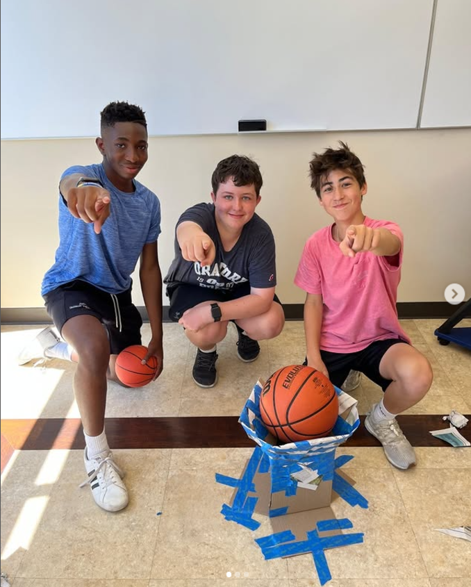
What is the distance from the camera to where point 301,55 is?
2035mm

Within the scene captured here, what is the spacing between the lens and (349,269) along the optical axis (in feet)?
5.69

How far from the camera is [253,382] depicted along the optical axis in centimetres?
211

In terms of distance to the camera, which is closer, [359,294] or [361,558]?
[361,558]

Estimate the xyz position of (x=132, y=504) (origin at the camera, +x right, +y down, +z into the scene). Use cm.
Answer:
(-35, 72, 152)

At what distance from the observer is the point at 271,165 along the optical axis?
2.28 m

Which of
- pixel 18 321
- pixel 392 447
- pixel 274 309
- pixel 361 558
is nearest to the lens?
pixel 361 558

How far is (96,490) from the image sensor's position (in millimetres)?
1518

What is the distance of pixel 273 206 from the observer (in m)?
2.37

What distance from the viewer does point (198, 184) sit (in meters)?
2.32

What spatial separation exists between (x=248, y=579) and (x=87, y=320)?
0.99 meters

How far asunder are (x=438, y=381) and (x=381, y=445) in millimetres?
545

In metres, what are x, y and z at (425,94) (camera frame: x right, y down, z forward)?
(0.89, -0.93, 2.10)

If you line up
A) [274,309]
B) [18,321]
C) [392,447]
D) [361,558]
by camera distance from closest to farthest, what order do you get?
[361,558] < [392,447] < [274,309] < [18,321]

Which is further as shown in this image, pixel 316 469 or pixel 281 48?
pixel 281 48

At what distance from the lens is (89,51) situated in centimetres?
205

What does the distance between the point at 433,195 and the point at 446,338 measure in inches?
29.4

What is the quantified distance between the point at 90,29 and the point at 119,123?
26.9 inches

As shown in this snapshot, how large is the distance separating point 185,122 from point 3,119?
89cm

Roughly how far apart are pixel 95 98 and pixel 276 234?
3.68 ft

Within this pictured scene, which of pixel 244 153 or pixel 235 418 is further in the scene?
pixel 244 153

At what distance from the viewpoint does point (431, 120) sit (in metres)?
2.15

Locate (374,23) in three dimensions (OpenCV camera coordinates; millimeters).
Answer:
(611, -1188, 1970)
